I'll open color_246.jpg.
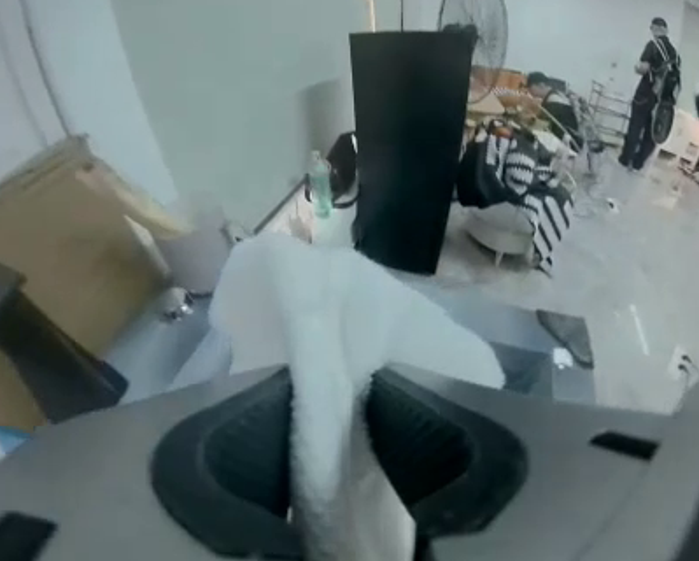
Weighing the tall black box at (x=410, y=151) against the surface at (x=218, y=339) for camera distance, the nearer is the surface at (x=218, y=339).
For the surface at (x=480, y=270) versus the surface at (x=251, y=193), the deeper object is the surface at (x=480, y=270).
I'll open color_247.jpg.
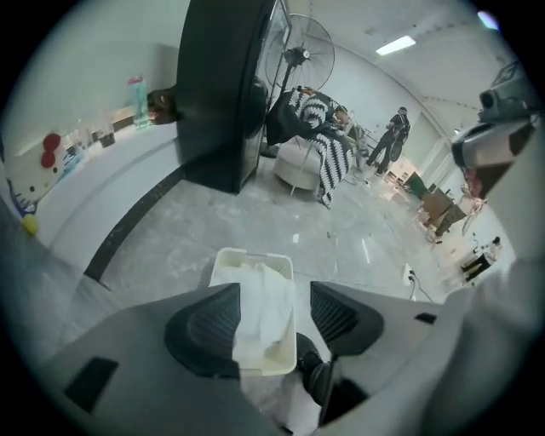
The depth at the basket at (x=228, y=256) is 16.7 inches.
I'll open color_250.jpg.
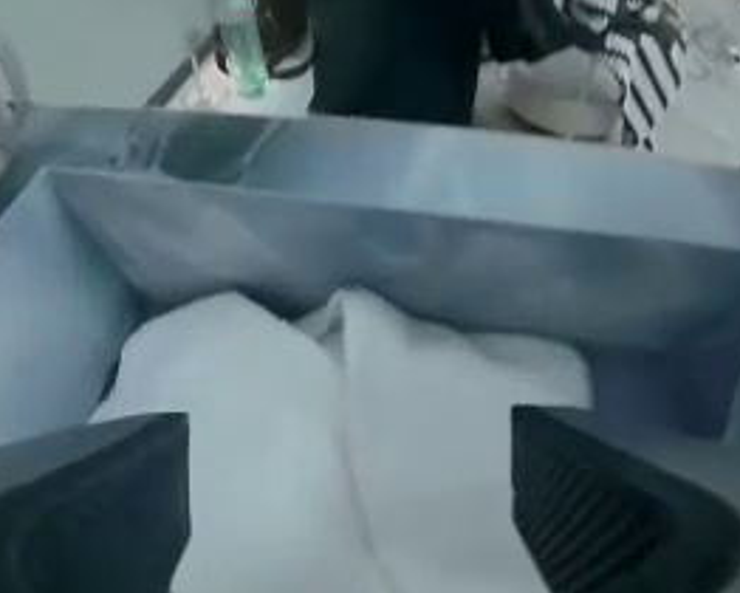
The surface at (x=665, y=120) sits 55.0 inches from the camera.
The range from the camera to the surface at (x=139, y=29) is 24.2 inches.
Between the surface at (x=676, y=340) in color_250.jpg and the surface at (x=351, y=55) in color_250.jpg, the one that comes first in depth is the surface at (x=676, y=340) in color_250.jpg.
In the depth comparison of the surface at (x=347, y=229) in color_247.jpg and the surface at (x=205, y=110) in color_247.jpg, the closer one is the surface at (x=205, y=110) in color_247.jpg.
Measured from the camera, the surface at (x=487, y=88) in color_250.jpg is 58.7 inches away.
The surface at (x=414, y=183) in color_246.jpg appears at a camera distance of 39.4 inches.
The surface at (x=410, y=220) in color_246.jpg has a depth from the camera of 45.1 inches.
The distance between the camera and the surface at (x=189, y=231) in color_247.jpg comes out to 21.9 inches.
